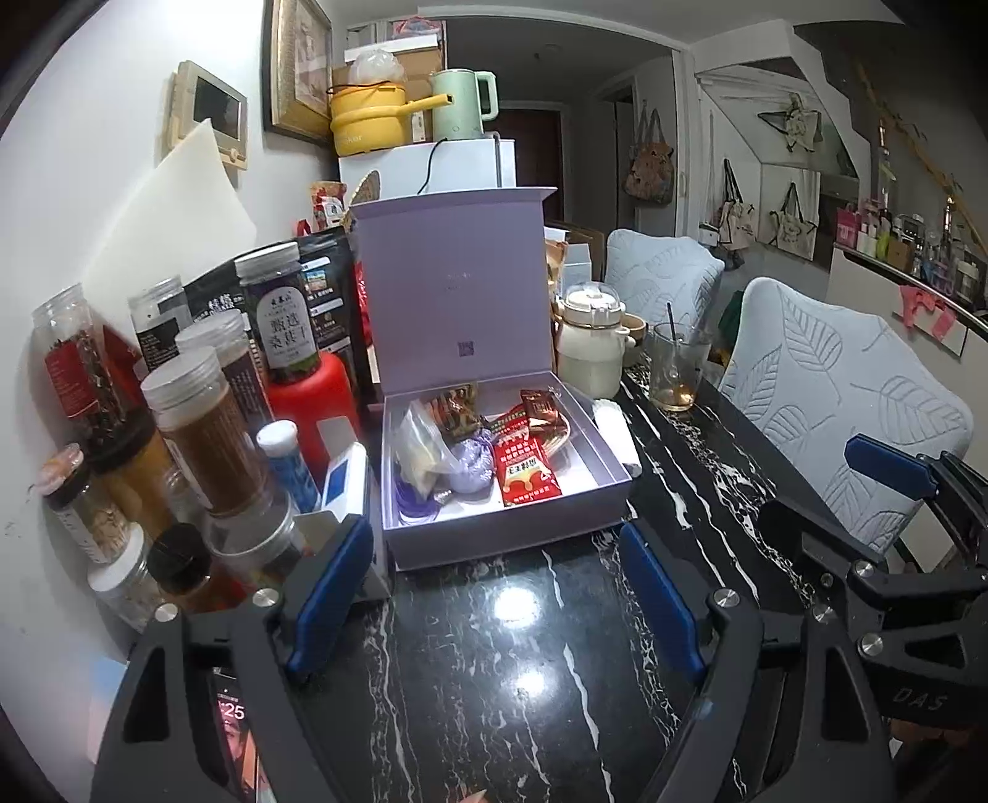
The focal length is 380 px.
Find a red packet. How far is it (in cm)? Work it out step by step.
Location: (526, 478)
Endpoints: (497, 474), (547, 464)
Apparent size = √((547 − 497)² + (474 − 464)²) = 51 px
True size ≈ 5.3 cm
Distance from the camera = focal length × true size ÷ apparent size = 380 × 5.3 ÷ 51 = 39.5 cm
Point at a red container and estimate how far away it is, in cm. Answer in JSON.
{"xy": [320, 397], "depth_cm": 31.2}
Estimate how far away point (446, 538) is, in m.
0.304
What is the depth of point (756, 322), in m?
0.484
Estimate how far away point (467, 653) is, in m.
0.250
